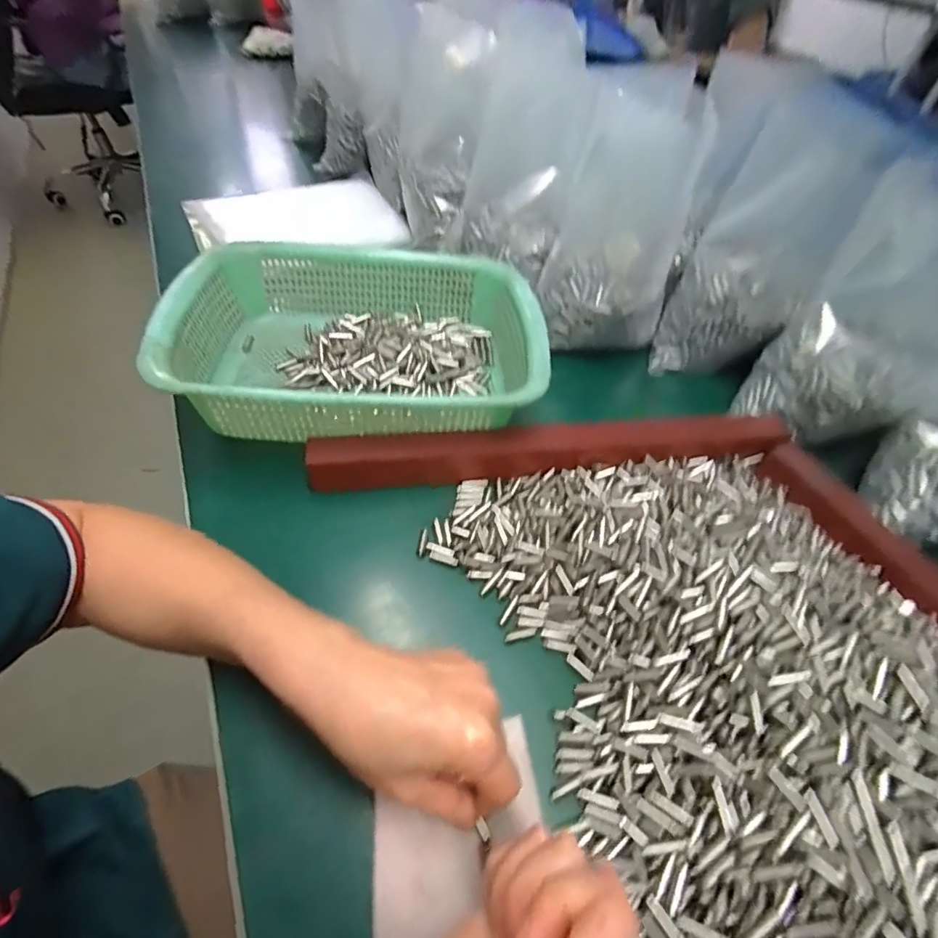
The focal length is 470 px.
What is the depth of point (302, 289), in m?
0.38
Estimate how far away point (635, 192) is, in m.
0.39
